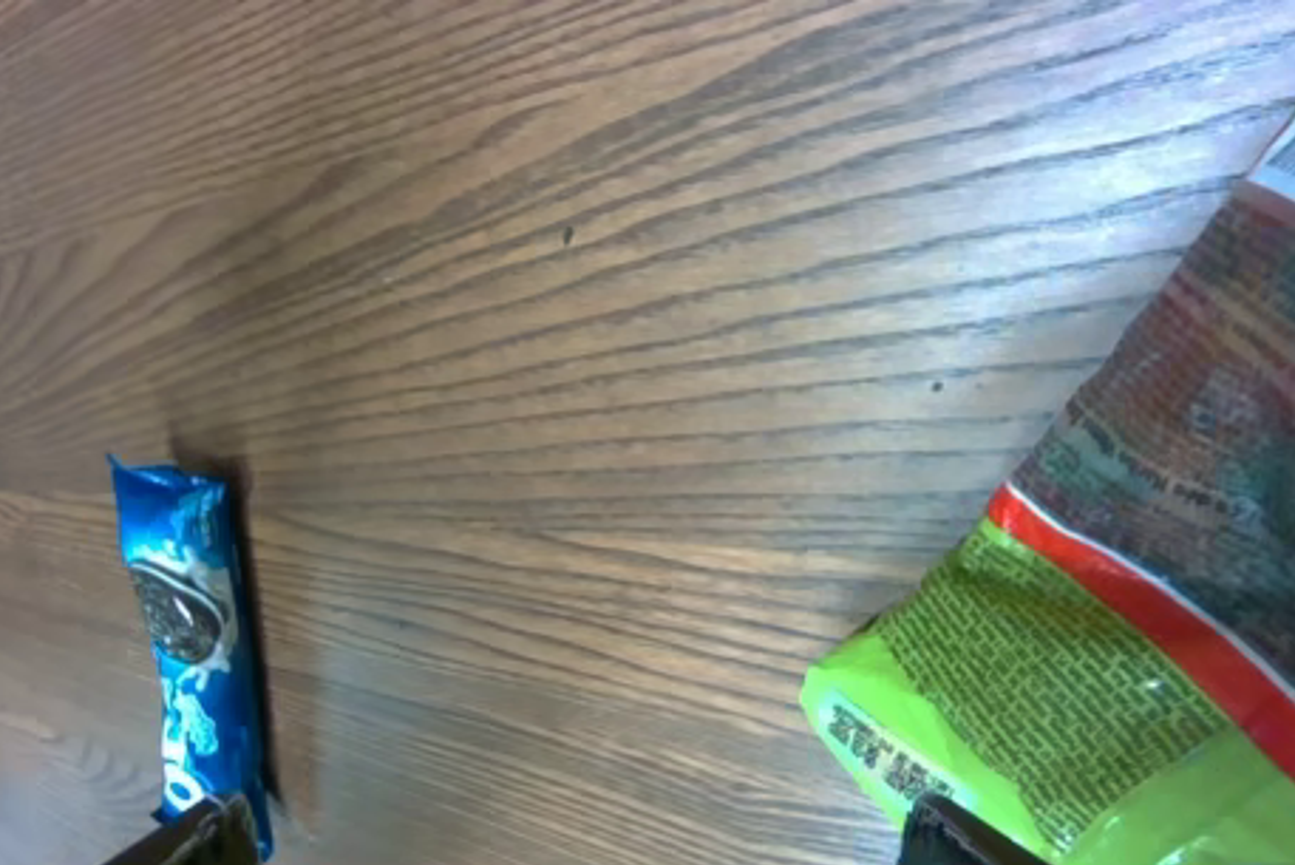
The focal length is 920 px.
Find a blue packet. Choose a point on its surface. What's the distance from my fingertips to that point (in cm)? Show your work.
Where the fingertips would meet: pixel (571, 844), depth ≈ 9.5 cm
Blue packet: pixel (179, 554), depth ≈ 36.4 cm
Ahead = object depth − fingertip depth = 36.4 − 9.5 = 26.9 cm
Right of the fingertips ≈ -15.6 cm
Down from the fingertips ≈ -1.6 cm
Distance = √(ahead² + right² + down²) = √(26.9² + (-15.6)² + (-1.6)²) = 31.1 cm
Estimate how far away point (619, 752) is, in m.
0.29
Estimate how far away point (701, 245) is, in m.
0.23
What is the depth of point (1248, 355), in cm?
14.0
